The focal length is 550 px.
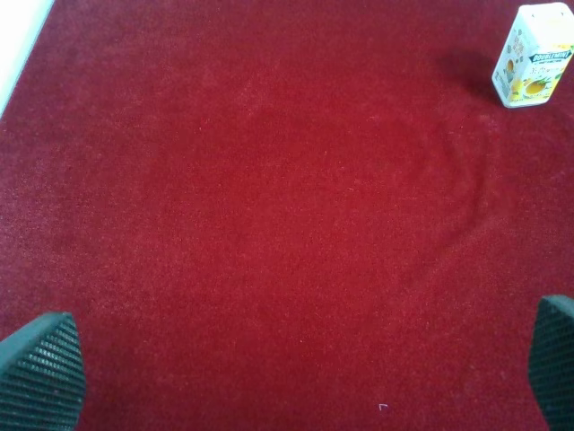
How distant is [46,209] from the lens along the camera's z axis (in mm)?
428

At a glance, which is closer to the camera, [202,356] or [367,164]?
[202,356]

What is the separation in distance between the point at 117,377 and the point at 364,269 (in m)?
0.185

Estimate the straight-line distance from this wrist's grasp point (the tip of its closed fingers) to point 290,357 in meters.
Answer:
0.255

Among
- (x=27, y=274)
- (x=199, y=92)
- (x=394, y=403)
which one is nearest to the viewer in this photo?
(x=394, y=403)

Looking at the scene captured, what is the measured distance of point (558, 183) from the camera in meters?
0.448

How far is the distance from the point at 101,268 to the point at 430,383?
9.54 inches

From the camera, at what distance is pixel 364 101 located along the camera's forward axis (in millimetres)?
496

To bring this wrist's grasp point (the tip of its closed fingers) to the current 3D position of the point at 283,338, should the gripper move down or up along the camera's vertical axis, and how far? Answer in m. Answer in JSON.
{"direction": "down", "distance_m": 0.055}

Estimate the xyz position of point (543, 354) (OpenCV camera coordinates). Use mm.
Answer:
(53, 29, 115)

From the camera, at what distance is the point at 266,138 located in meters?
0.470

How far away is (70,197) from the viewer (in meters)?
0.433

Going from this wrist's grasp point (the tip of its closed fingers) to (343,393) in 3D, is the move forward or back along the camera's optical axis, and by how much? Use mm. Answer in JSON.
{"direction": "forward", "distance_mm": 233}

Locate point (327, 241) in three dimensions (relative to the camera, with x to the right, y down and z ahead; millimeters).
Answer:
(29, 19, 415)

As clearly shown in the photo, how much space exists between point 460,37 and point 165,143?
0.307 m

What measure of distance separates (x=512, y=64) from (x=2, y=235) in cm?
43.3

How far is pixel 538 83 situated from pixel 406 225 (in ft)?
0.578

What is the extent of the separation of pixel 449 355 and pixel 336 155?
0.603ft

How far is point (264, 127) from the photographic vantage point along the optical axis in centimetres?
47.6

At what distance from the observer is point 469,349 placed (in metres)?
0.370

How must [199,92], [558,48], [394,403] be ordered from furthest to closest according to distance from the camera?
[199,92] > [558,48] > [394,403]

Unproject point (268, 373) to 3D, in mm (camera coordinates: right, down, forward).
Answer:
(-14, 103, 360)

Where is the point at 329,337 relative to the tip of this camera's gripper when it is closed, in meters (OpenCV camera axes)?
(0.023, 0.054, 0.254)

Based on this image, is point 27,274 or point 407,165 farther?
point 407,165

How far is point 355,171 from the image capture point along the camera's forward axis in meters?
0.452

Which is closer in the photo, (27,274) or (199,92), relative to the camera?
(27,274)

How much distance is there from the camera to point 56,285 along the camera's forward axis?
393mm
